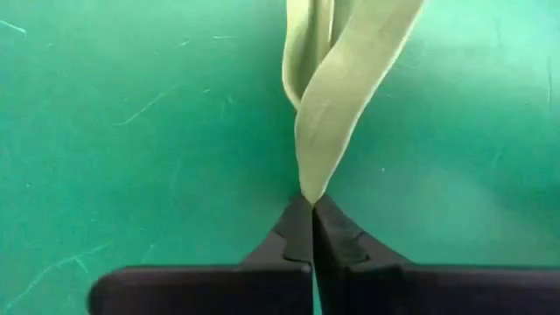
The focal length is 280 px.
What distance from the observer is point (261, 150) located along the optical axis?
0.348 feet

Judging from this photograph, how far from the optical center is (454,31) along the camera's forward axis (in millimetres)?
90

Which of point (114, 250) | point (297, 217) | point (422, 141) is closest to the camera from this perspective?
point (297, 217)

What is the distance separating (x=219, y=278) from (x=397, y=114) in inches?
3.43

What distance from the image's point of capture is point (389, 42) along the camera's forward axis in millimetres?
91

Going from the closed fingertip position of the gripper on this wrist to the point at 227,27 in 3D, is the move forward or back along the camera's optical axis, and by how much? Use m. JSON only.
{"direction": "back", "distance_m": 0.018}

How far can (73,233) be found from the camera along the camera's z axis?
0.122m

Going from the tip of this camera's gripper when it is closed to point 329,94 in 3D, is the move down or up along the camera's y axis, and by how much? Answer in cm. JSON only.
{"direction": "up", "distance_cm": 4.0}

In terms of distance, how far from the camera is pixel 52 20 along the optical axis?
91mm

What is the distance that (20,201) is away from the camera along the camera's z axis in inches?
4.60

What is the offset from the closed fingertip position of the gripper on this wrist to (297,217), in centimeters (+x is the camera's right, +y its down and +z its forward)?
(-0.7, -0.2, -2.7)

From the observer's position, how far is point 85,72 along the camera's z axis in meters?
0.097

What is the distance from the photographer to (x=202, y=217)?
118 mm

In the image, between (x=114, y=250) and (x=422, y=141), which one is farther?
(x=114, y=250)

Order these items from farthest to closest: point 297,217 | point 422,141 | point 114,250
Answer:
point 114,250, point 422,141, point 297,217

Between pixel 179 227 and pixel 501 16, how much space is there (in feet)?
0.454

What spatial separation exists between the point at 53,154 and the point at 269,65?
9.1 cm

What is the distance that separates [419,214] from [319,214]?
5.5cm

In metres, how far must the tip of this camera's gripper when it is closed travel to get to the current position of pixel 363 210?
0.022

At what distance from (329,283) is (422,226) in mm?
63

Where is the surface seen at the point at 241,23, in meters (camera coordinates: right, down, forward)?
(-0.014, -0.044, 0.090)

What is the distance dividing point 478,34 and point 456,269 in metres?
0.087

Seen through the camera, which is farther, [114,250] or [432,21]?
[114,250]

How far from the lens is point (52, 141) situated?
4.19 inches

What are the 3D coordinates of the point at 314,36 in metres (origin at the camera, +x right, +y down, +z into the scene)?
(0.010, -0.041, 0.094)

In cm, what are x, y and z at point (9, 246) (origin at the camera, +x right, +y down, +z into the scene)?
(-12.3, 3.9, 12.6)

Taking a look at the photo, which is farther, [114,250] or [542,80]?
[114,250]
